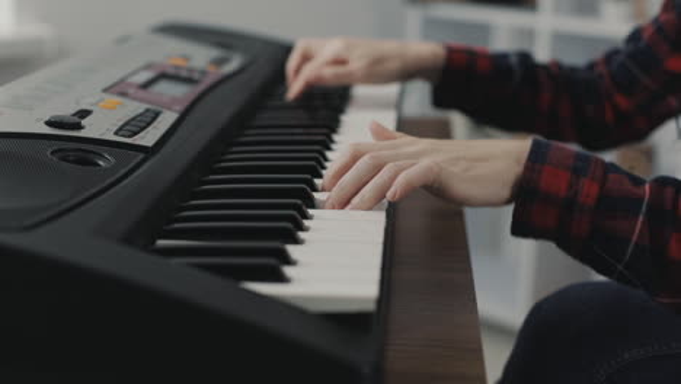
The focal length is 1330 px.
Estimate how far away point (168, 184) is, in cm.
91.2
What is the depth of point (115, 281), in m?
0.752
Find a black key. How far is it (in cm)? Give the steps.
Location: (233, 232)
Opposite edges: (163, 230), (297, 233)
Size in the image = √((297 − 163)² + (233 − 230)²) = 134 px
True size ≈ 8.8 cm
Distance from the camera = focal length × true size / size in the image = 1330 × 8.8 / 134 = 87.3 cm
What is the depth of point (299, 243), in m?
0.866
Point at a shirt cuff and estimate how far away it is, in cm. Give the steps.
Location: (558, 195)
Opposite edges: (550, 240), (565, 146)
Size in the image = √((565 − 550)² + (240 − 146)²) = 95 px
True size ≈ 7.4 cm
Distance from the camera = focal length × true size / size in the image = 1330 × 7.4 / 95 = 103.6 cm
